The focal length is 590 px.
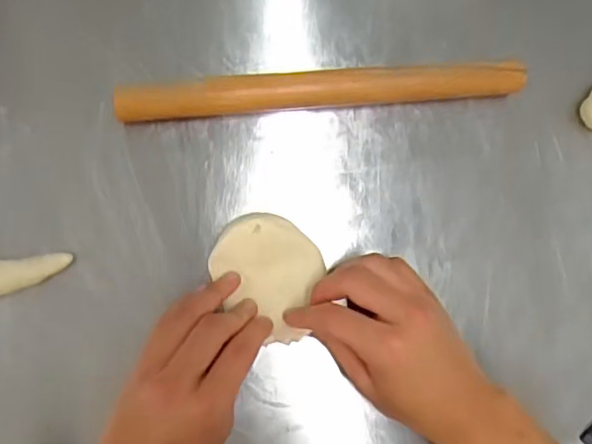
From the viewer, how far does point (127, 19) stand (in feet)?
1.40

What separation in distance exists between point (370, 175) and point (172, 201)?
148 mm

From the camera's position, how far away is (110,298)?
1.359ft

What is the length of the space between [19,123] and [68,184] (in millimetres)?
55

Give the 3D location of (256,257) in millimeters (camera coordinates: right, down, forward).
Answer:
(-28, 25, 422)

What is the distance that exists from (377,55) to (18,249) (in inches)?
11.86

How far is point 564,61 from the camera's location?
466mm

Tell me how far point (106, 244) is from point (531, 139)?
333 millimetres

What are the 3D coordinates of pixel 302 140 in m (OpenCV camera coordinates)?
(0.005, -0.061, 0.438)

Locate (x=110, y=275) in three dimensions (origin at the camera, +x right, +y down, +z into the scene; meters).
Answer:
(-0.130, 0.038, 0.414)

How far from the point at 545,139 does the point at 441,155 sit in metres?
0.09

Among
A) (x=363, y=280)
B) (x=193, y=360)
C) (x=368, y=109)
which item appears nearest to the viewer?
(x=193, y=360)

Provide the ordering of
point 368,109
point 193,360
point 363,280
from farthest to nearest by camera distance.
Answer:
point 368,109
point 363,280
point 193,360

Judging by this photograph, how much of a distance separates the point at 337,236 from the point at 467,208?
10.6 cm

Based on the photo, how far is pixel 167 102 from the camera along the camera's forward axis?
1.361 ft

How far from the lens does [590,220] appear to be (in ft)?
1.51

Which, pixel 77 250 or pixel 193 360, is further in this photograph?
pixel 77 250

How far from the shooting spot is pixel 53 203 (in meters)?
0.41

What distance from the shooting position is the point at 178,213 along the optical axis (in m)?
0.42

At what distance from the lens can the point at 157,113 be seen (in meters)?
0.41

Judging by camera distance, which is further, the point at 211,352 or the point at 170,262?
the point at 170,262

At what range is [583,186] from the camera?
1.506ft
